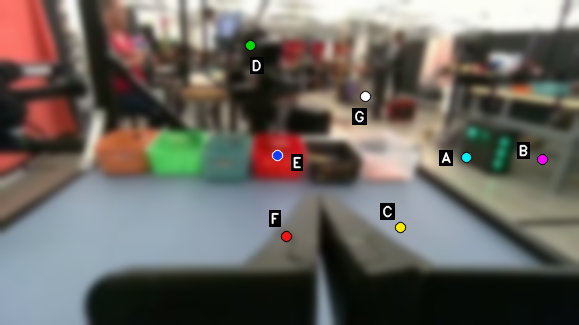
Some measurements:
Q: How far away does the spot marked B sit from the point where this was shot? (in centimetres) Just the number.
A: 312
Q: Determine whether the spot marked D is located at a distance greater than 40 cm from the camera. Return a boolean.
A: true
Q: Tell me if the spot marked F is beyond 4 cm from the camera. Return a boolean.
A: true
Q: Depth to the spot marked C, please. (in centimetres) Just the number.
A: 45
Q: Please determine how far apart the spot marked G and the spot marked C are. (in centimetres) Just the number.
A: 509
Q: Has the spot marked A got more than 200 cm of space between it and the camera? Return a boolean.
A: true
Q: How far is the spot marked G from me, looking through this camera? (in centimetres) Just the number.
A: 523
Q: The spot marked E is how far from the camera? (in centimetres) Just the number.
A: 59
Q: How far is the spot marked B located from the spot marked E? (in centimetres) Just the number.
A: 374
